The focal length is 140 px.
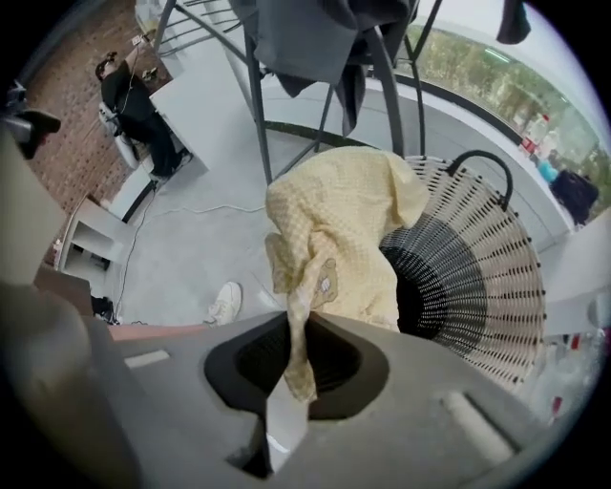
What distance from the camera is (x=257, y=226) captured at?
69.3 centimetres

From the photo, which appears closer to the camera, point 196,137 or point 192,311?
point 192,311

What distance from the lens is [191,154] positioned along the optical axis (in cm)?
131.6

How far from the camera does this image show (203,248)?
2.337 ft

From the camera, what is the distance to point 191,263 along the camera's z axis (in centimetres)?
69.1

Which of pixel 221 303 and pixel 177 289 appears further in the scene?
pixel 177 289

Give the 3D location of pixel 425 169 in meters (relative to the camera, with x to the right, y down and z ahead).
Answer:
(0.229, -0.134, 0.203)

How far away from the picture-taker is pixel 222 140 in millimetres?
977

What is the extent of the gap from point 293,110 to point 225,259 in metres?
1.052

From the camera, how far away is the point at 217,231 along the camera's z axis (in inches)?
29.16

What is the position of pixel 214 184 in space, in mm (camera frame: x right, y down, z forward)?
(-650, -427, 943)

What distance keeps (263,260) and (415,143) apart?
0.874 metres

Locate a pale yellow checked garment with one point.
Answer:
(335, 228)

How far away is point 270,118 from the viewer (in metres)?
1.008

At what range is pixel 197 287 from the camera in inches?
24.43

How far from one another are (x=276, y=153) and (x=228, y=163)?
425 millimetres

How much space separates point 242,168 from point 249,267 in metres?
0.748

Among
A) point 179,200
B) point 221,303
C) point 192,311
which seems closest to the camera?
point 221,303

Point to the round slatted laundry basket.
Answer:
[487,287]
